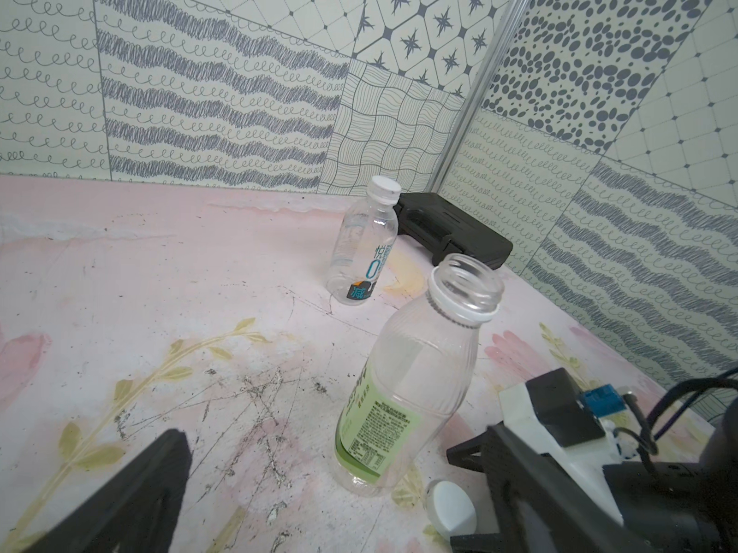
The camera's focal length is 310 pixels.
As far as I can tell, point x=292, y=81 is 573 millimeters from the camera.
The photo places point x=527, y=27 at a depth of 759 millimeters.
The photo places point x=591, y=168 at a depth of 694 millimeters.
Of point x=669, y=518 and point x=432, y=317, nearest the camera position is point x=432, y=317.
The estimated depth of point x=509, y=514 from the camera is 90 millimeters.
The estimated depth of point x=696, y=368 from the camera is 613 millimeters.
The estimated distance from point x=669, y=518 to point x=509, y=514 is 211 millimeters.
